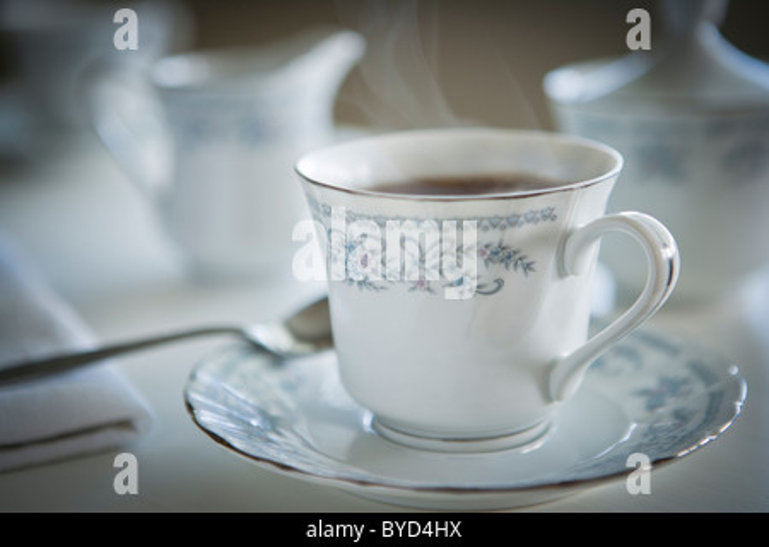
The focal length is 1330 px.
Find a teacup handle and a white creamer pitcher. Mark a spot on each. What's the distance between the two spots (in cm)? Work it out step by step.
Teacup handle: at (638, 310), depth ≈ 34.8 cm
White creamer pitcher: at (224, 142), depth ≈ 50.8 cm
Offset across the image ≈ 14.1 cm
Depth offset = 50.8 − 34.8 = 16.0 cm
Straight-line distance = √(offset across the image² + depth offset²) = √(14.1² + 16.0²) = 21.3 cm
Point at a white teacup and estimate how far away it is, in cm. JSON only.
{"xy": [479, 293], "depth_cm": 35.1}
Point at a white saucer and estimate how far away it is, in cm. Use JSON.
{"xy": [380, 469], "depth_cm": 35.5}
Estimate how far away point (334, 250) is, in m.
0.369
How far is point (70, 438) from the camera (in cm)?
36.8
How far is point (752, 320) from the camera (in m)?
0.459
